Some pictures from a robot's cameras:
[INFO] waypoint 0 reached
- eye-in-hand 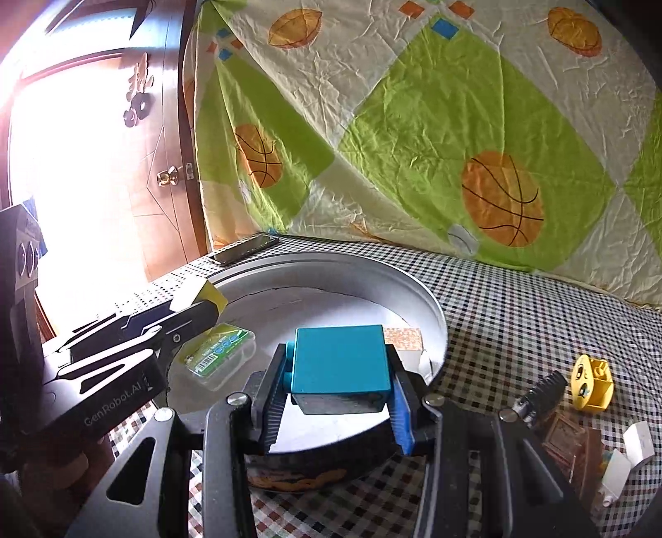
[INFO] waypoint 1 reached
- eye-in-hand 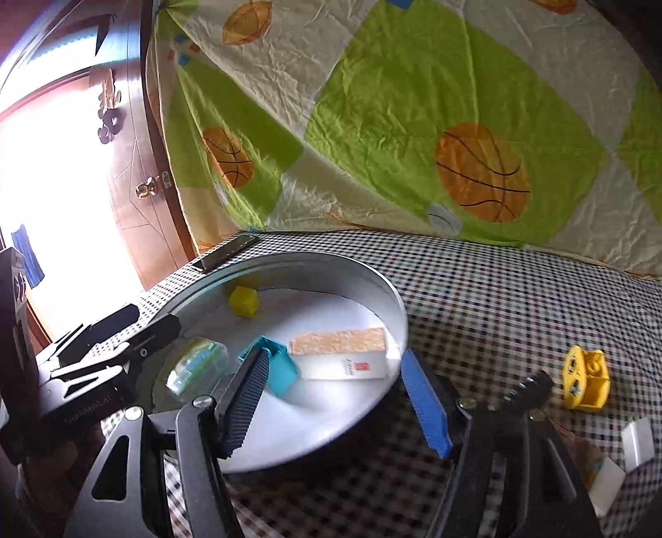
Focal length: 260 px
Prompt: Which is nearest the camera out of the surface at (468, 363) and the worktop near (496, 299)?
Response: The surface at (468, 363).

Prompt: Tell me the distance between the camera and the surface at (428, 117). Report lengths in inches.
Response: Approx. 12 inches.

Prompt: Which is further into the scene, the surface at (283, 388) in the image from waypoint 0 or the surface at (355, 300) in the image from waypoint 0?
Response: The surface at (355, 300) in the image from waypoint 0.

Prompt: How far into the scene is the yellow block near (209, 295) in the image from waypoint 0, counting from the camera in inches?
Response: Approx. 6 inches.

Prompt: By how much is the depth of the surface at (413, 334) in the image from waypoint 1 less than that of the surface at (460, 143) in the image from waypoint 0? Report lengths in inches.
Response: 3 inches.

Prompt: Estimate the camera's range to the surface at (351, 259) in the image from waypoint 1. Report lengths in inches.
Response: Approx. 11 inches.

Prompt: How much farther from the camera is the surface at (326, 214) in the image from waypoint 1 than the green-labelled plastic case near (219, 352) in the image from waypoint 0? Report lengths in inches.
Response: 11 inches.

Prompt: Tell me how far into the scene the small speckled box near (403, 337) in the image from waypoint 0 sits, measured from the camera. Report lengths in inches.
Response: Approx. 8 inches.

